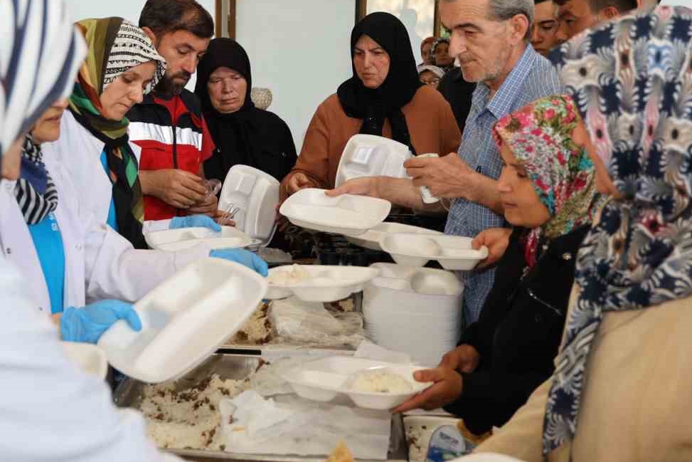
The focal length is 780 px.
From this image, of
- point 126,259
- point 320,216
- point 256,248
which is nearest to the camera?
point 126,259

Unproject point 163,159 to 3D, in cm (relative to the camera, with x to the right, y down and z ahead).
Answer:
(-68, -26, 286)

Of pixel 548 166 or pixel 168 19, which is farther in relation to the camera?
pixel 168 19

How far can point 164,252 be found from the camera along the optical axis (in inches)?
75.5

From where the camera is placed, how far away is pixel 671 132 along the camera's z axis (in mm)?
1018

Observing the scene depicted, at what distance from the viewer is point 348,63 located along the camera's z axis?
25.5ft

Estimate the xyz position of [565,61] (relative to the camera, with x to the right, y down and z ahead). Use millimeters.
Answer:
(314, -244, 1138)

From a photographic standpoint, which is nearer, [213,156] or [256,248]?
[256,248]

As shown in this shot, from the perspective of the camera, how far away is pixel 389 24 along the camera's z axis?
117 inches

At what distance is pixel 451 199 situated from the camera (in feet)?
8.04

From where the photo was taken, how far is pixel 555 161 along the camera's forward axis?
5.27 ft

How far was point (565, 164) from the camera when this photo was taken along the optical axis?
1611mm

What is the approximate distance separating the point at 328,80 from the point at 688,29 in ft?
22.8

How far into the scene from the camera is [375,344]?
1.88 m

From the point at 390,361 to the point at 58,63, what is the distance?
3.93 ft

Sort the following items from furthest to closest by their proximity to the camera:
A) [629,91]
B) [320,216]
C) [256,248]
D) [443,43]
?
[443,43], [256,248], [320,216], [629,91]

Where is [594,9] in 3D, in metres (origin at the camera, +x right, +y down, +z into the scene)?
(0.73, -0.65, 2.33)

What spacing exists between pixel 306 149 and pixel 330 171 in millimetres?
131

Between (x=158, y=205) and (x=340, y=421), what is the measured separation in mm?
1526

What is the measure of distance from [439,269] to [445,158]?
1.02 ft

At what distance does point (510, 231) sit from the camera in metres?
2.01

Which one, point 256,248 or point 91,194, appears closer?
point 91,194

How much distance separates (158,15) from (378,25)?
0.82 meters
